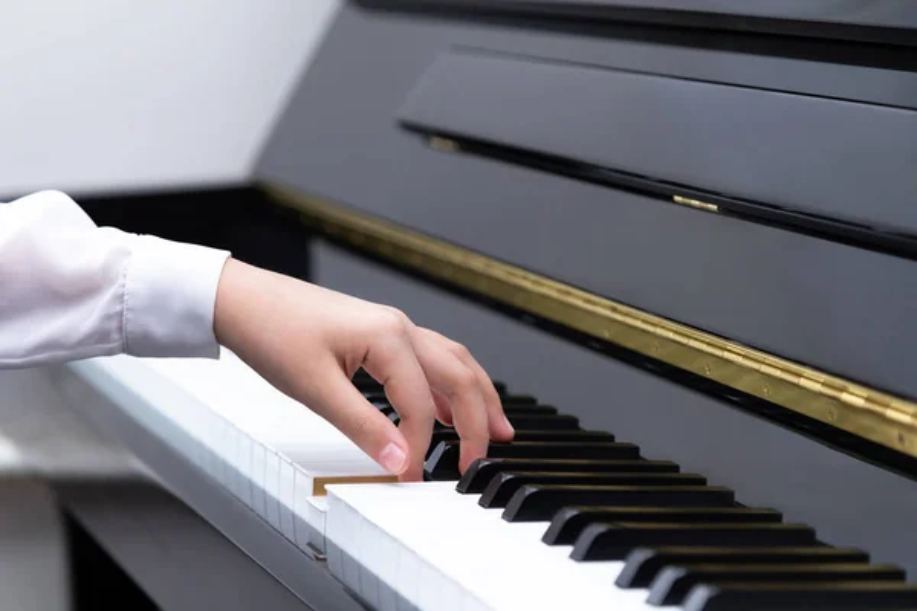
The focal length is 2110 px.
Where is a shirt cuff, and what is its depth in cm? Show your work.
Location: (171, 298)
Endpoints: (168, 356), (173, 242)
Apparent size = sqrt((173 - 168)^2 + (356 - 242)^2) = 114 px
Actual size ≈ 5.0 cm
Distance = focal length * actual size / apparent size = 2110 * 5.0 / 114 = 92.5 cm
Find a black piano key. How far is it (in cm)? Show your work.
Location: (725, 555)
Endpoints: (624, 564), (868, 555)
Apparent size = sqrt((868 - 624)^2 + (564 - 555)^2) = 244 px
Actual size ≈ 8.6 cm
Distance = focal length * actual size / apparent size = 2110 * 8.6 / 244 = 74.4 cm
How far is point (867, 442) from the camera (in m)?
0.830
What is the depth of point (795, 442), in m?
0.867
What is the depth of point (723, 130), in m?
0.972
